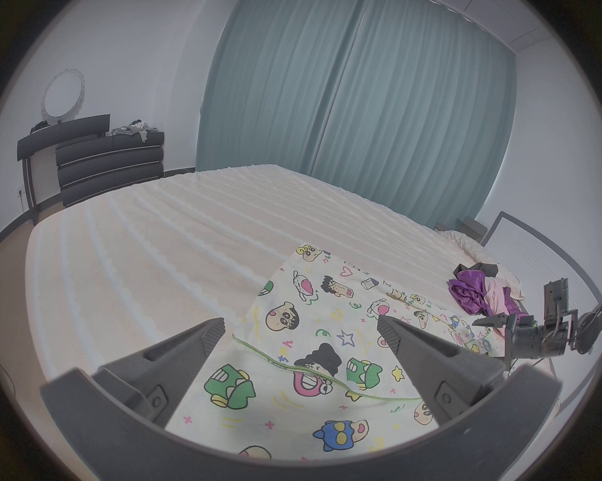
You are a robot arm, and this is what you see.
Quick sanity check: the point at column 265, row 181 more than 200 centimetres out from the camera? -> no
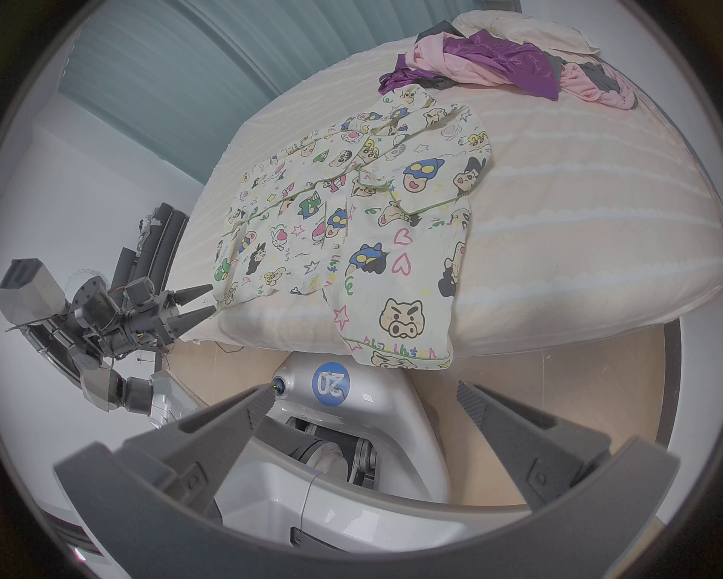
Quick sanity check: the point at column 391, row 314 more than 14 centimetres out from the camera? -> yes
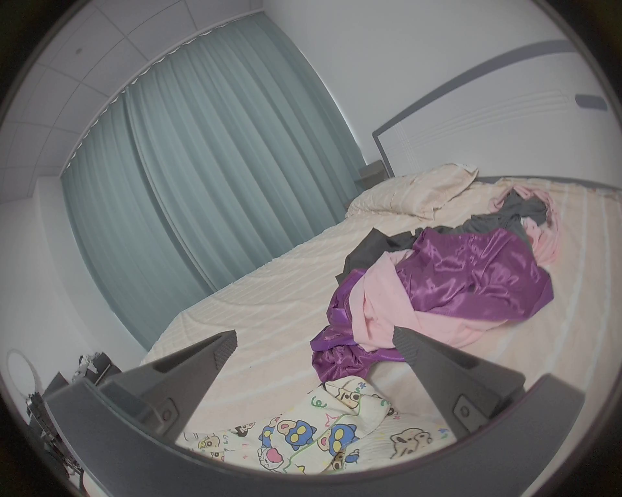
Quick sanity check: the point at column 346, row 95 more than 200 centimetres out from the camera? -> no
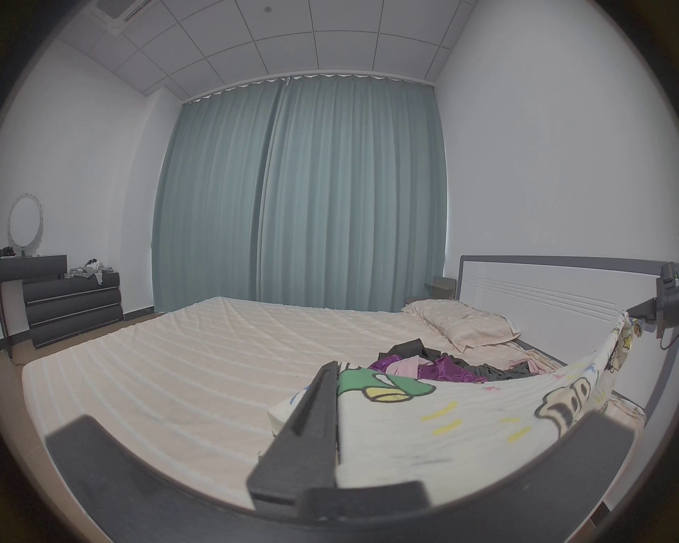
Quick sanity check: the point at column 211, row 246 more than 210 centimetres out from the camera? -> no
